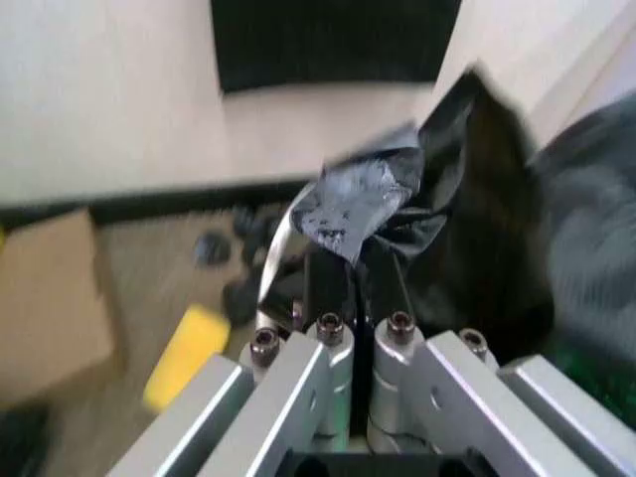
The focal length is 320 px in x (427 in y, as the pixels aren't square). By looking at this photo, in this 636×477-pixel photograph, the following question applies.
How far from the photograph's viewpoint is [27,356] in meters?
0.383

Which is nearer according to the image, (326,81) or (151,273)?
(326,81)

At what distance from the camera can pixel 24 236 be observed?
1.483 feet

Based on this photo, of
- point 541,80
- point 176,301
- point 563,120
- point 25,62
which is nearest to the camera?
point 25,62

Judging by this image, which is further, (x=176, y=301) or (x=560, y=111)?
(x=560, y=111)

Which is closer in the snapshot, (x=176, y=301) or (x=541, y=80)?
(x=176, y=301)

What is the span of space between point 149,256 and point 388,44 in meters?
0.438

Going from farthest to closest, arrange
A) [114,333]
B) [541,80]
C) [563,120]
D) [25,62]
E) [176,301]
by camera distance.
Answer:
[563,120] → [541,80] → [176,301] → [114,333] → [25,62]

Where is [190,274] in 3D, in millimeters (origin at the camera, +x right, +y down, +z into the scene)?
(-203, 42, 524)

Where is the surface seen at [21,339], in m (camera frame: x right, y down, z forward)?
(-0.358, 0.090, 0.390)

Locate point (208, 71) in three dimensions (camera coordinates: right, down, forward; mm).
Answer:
(-141, -167, 423)

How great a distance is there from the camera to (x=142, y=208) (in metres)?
0.534

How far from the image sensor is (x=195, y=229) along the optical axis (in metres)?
0.564

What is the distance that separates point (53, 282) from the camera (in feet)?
1.406

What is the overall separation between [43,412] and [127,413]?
0.088m

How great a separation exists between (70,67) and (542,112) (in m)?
0.793

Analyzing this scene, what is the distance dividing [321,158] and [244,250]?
0.595 ft

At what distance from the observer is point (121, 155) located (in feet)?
1.532

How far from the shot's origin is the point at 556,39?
537 mm

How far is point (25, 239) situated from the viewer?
0.450 metres

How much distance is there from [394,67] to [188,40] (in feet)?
0.886

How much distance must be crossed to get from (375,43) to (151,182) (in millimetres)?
371

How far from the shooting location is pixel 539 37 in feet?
1.718
